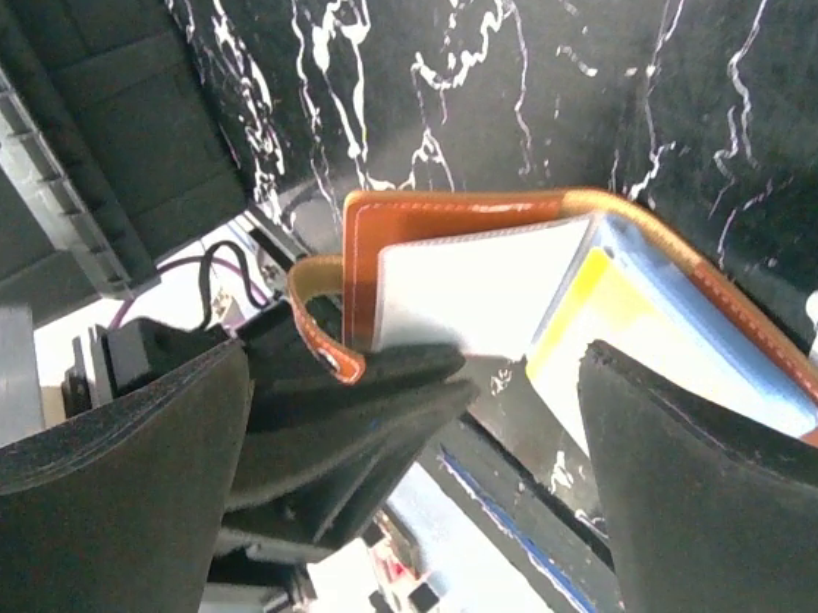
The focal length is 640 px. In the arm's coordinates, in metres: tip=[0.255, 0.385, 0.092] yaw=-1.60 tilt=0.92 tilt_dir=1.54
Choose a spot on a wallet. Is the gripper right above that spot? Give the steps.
Wallet: pixel (390, 217)
Spot straight below the gripper: (604, 222)
Offset right in the picture ~ -0.041 m
Offset up in the picture ~ -0.004 m
Picture right, in the arm's axes = (cos(yaw), sin(yaw)) = (cos(-1.60), sin(-1.60)) = (-0.029, -1.000)
Picture up, in the arm's axes = (-sin(yaw), cos(yaw)) = (1.000, -0.029)
Move = offset right * picture right + offset up * picture up = -0.041 * (-0.029, -1.000) + (-0.004) * (1.000, -0.029) = (-0.003, 0.041) m
Goal = tip + move = (0.255, 0.385) + (-0.003, 0.041) = (0.252, 0.426) m
Distance to move = sqrt((-0.003)**2 + 0.041**2) = 0.041 m
Lined up (within 0.02 m)? 0.041 >= 0.02, so no
